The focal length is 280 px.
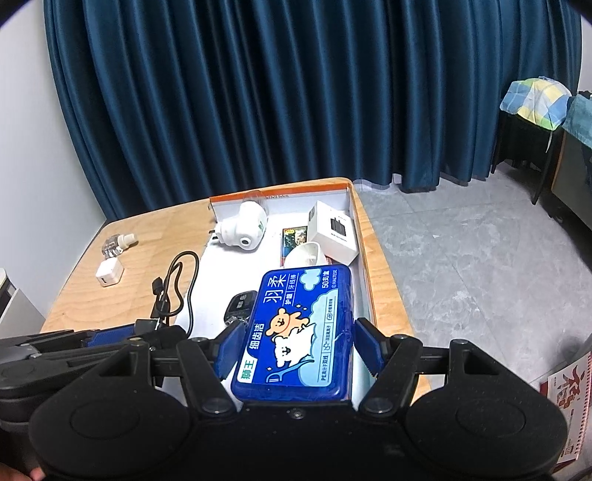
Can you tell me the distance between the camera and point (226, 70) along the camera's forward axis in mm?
761

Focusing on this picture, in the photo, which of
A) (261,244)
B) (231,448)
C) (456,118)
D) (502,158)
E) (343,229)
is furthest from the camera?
(502,158)

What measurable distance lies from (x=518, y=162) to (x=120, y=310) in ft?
6.02

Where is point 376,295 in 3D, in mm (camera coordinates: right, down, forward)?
(83, 37, 276)

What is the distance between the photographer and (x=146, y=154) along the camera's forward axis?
89.6 cm

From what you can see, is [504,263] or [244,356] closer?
[244,356]

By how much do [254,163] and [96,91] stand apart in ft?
2.34

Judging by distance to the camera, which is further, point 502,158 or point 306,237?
point 502,158

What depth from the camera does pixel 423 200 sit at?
40.90 inches

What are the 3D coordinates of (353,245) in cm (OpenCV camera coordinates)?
(6.8, -1.6, 32.2)

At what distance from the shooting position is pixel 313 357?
0.12 metres

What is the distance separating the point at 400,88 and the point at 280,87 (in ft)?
1.47

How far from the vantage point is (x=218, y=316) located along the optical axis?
0.30 metres

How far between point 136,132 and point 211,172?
356mm

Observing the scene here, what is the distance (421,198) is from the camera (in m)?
1.06

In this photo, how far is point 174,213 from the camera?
507 millimetres

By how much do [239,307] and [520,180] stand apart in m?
1.56

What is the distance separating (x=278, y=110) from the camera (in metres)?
0.88

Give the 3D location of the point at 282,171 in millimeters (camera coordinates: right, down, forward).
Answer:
(-57, -352, 1061)

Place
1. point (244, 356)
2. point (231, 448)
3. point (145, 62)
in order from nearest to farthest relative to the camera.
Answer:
point (231, 448), point (244, 356), point (145, 62)

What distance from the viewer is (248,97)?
812mm

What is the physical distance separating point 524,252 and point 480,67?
761 millimetres

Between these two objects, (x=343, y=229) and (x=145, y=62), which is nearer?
(x=343, y=229)
